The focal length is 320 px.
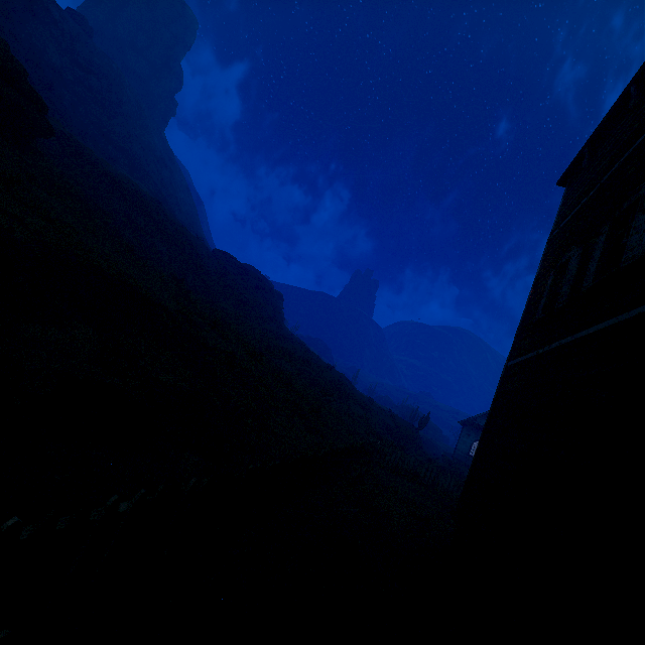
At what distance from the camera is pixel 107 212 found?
835 inches

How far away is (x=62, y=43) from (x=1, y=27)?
398 inches

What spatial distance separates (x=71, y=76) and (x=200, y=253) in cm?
2584

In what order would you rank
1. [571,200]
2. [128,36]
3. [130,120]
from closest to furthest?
[571,200] < [130,120] < [128,36]

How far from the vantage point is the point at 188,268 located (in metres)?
29.2

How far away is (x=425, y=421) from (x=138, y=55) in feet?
244

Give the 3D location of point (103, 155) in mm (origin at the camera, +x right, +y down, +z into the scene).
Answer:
(-22982, -17487, 33812)

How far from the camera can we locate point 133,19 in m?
54.4

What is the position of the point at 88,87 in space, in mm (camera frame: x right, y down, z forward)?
(-27700, -27819, 38125)

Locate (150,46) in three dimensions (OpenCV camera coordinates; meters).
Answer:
(-30.15, -48.37, 56.59)

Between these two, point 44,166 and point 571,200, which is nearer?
point 571,200

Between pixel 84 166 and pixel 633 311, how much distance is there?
98.9 feet

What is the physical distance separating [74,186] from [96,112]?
32460mm

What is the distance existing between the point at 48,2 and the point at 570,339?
2123 inches

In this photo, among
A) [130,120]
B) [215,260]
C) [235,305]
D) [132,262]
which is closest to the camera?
[132,262]

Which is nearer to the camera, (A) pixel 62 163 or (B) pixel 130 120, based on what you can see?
(A) pixel 62 163

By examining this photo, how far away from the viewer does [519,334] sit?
8641 mm

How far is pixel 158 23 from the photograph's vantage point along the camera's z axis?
57.8 metres

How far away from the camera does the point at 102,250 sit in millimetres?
11125

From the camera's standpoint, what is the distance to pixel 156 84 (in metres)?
58.1

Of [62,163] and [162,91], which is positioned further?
[162,91]

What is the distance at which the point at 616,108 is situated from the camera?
24.6 feet

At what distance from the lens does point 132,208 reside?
2561 cm
